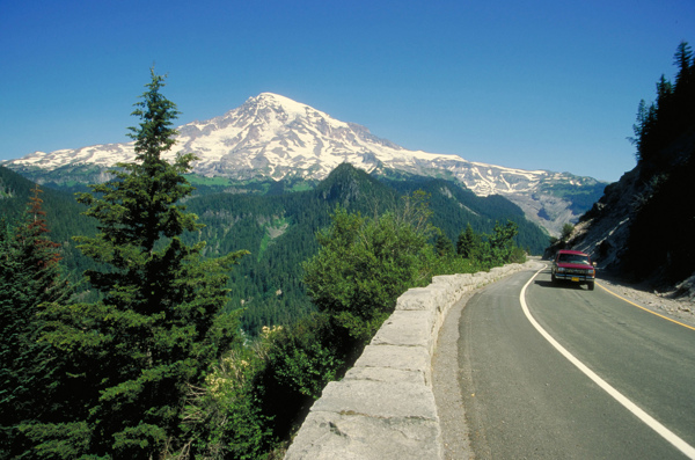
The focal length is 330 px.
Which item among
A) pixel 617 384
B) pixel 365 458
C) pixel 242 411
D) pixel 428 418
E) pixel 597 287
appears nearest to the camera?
pixel 365 458

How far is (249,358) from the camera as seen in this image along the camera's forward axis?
12547mm

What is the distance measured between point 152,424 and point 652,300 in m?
21.7

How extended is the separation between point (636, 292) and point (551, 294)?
6904 mm

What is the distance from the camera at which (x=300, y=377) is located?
916 cm

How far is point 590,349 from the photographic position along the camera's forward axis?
21.3 feet

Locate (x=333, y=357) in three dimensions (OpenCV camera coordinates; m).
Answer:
(-0.40, 3.56, 9.15)

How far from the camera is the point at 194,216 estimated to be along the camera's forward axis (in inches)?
552

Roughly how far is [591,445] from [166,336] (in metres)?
13.0

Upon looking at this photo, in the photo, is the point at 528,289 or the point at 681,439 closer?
the point at 681,439

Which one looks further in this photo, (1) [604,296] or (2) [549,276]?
(2) [549,276]

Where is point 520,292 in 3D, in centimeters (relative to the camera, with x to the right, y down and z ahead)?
(815, 294, 1541)

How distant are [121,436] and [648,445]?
48.1 feet

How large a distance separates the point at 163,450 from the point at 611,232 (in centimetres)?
5139

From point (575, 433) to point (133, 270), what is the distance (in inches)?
575

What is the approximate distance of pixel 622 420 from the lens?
3836mm

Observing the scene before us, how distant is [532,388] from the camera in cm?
474

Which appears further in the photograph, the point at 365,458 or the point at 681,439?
the point at 681,439

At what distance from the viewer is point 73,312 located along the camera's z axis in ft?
39.3

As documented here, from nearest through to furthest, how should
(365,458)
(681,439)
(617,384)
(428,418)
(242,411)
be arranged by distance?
(365,458), (428,418), (681,439), (617,384), (242,411)

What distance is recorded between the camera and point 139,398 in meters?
12.7

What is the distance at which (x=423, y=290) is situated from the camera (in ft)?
26.9

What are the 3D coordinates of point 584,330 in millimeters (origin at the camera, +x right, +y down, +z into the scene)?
(5812, 2472, 8039)
